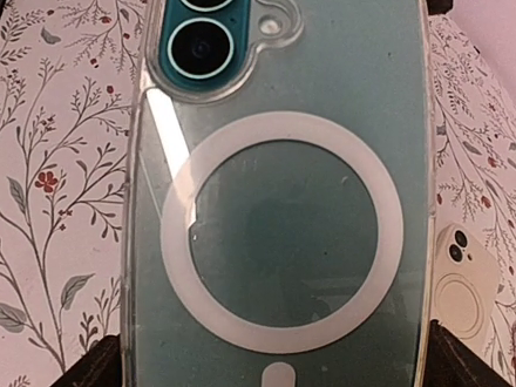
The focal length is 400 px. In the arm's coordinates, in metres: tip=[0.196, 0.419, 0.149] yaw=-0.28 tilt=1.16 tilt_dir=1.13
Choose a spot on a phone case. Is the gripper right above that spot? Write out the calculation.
Phone case: at (467, 275)
Where the gripper would land: (274, 357)
Offset right in the image ≈ 0.222 m
Offset up in the image ≈ 0.090 m
Image right, in the arm's axes = (cos(yaw), sin(yaw)) = (cos(-0.28), sin(-0.28)) = (0.961, -0.276)
Image up, in the arm's axes = (-sin(yaw), cos(yaw)) = (0.276, 0.961)
Move = offset right × image right + offset up × image up = 0.222 × (0.961, -0.276) + 0.090 × (0.276, 0.961) = (0.238, 0.025) m
Goal = tip + move = (0.196, 0.419) + (0.238, 0.025) = (0.434, 0.444) m
Distance to move = √(0.238² + 0.025²) = 0.239 m
Lined up (within 0.02 m)? 0.239 ≥ 0.02, so no
